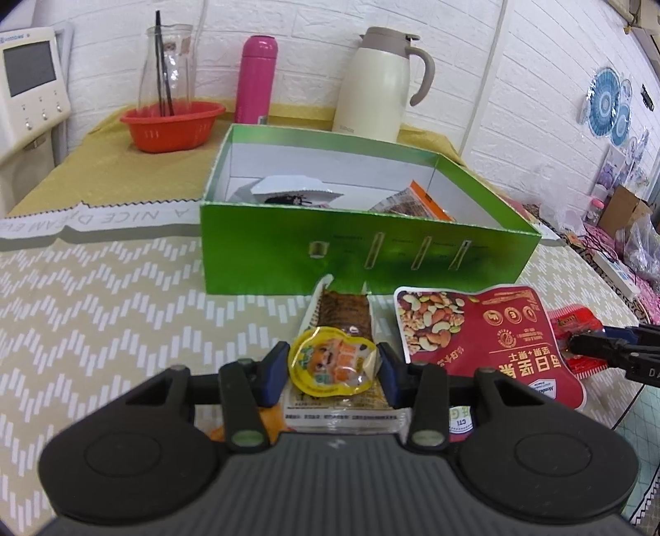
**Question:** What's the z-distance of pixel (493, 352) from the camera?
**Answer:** ~17 cm

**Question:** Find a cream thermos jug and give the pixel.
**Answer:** (383, 83)

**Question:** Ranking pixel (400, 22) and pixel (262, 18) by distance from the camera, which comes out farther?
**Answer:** pixel (400, 22)

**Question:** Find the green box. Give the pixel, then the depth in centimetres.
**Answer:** (363, 256), 21 cm

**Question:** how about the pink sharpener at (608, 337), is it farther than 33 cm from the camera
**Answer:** not in frame

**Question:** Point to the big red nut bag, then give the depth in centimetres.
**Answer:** (474, 330), 18 cm

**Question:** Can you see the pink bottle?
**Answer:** yes

